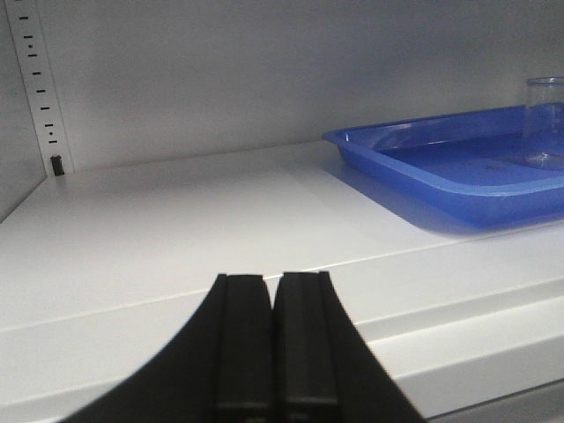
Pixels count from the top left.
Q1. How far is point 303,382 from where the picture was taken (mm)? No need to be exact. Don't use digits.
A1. Seventy-three millimetres

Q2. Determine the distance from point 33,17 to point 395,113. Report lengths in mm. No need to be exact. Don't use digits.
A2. Four hundred seventy-four millimetres

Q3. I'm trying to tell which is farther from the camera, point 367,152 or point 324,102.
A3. Point 324,102

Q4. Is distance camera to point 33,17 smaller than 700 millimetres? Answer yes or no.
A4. Yes

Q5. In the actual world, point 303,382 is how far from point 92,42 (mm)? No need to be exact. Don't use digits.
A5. Five hundred twenty-eight millimetres

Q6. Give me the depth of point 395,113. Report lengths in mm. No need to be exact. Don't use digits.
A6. Six hundred thirty millimetres

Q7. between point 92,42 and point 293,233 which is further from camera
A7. Point 92,42

